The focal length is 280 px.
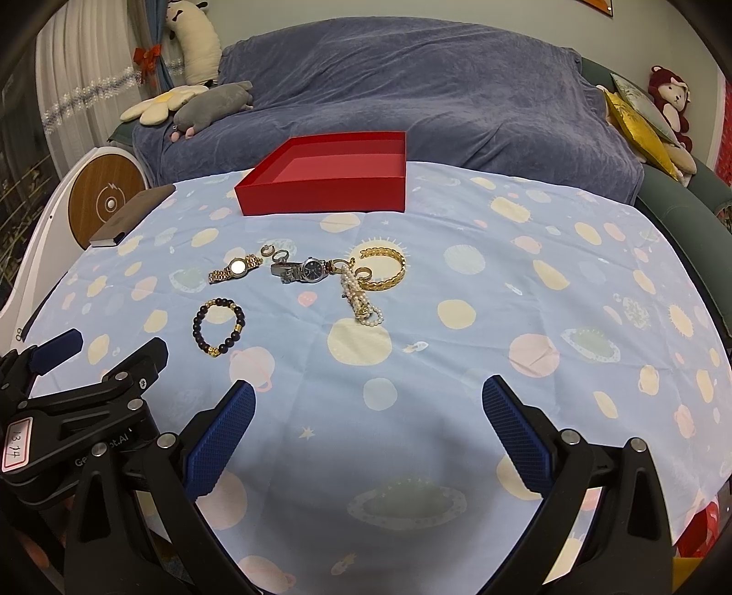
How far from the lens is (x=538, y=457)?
0.06m

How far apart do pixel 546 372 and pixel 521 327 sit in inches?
1.90

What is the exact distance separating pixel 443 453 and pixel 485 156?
89.3cm

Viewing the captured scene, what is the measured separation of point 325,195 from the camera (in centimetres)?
34.7

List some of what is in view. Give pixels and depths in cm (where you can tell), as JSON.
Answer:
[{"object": "gold bangle", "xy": [389, 273]}, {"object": "empty red box", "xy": [320, 197], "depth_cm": 35.1}, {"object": "pearl bracelet", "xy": [362, 302]}, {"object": "gold watch", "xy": [234, 269], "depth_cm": 28.6}, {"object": "silver watch", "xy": [304, 270], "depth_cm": 27.4}, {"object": "dark notebook", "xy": [133, 213], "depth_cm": 43.1}]

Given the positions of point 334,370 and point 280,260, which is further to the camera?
point 280,260

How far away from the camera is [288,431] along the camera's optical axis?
176 mm

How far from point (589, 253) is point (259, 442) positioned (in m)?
0.43

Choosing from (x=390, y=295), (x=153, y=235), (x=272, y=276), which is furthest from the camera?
(x=153, y=235)

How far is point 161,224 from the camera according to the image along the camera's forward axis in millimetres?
400

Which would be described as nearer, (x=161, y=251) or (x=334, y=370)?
(x=334, y=370)

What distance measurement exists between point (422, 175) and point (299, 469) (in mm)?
436

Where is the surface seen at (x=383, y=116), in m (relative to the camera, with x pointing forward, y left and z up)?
(0.792, -0.055, 0.598)

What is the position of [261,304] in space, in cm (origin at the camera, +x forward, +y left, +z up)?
(26.1, 10.2, -0.7)

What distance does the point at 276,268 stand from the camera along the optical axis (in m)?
0.28

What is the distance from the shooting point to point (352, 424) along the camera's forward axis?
0.18m

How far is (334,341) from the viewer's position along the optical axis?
227 millimetres

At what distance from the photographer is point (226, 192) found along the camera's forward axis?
452 mm
